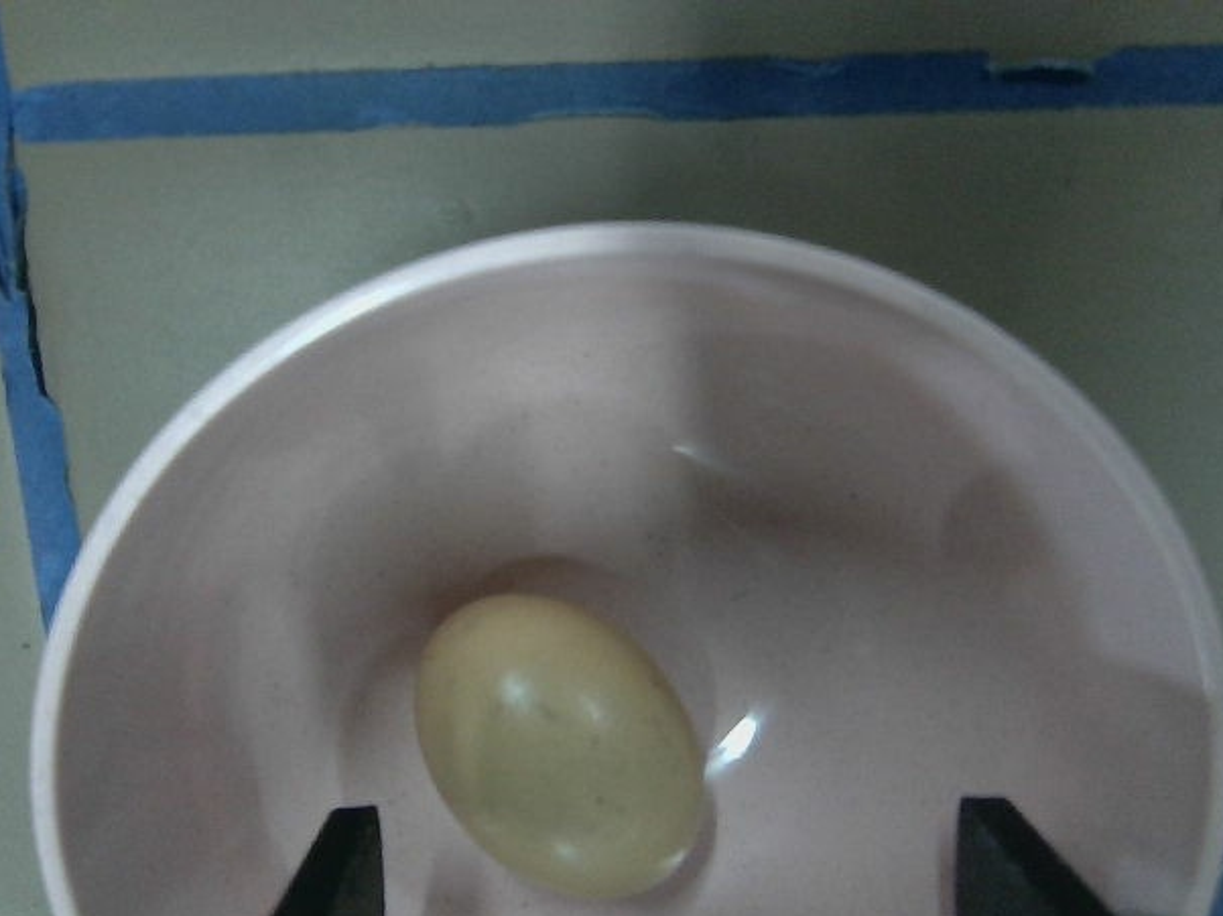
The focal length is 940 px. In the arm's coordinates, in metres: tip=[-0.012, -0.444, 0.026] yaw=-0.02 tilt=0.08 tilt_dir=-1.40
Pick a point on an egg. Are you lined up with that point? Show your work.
Egg: at (553, 730)
Where the gripper would land: (661, 828)
Gap right in the picture ≈ -0.017 m
Gap up in the picture ≈ 0.021 m
Picture right, in the arm's axes = (cos(yaw), sin(yaw)) = (cos(-0.02), sin(-0.02)) = (1.000, -0.020)
Picture up, in the arm's axes = (-sin(yaw), cos(yaw)) = (0.020, 1.000)
Move = gap right * picture right + gap up * picture up = -0.017 * (1.000, -0.020) + 0.021 * (0.020, 1.000) = (-0.017, 0.021) m
Goal = tip + move = (-0.012, -0.444) + (-0.017, 0.021) = (-0.029, -0.423) m
Distance to move = sqrt((-0.017)^2 + 0.021^2) = 0.027 m
Lined up (within 0.02 m)? 0.027 >= 0.02, so no
